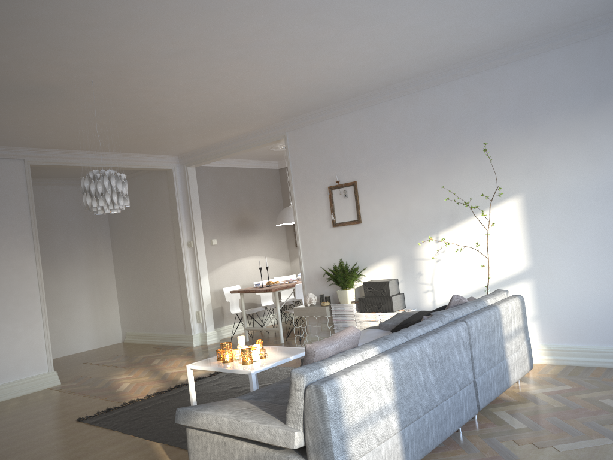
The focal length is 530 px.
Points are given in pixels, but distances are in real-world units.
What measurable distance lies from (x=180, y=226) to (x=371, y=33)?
4.69 m

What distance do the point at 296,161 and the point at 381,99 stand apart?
135 cm

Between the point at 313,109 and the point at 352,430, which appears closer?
the point at 352,430

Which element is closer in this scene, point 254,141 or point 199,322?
point 254,141

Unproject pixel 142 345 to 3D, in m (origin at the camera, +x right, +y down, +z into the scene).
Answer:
(-2.60, 1.70, 8.43)

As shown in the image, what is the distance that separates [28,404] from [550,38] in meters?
6.03

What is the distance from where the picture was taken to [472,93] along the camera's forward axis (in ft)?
16.2

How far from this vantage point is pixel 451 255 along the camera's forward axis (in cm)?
519

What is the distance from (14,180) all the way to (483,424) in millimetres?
5556

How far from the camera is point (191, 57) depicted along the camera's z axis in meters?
3.98

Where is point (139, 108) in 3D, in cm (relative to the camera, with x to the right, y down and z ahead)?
(-161, -125, 513)

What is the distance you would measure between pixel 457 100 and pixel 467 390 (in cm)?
287

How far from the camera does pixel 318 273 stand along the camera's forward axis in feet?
20.6

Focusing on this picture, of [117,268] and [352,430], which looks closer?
[352,430]

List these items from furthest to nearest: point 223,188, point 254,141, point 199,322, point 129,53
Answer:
point 223,188 > point 199,322 > point 254,141 > point 129,53

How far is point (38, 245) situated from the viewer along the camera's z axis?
20.4 ft

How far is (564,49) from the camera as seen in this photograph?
441 centimetres

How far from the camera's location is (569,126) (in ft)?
14.5

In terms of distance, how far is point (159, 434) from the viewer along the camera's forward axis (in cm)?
400

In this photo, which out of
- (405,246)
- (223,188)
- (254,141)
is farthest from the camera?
(223,188)

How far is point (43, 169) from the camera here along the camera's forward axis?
7572mm

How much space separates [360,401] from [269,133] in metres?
4.67

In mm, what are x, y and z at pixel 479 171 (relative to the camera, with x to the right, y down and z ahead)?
(1614, -622, 4944)
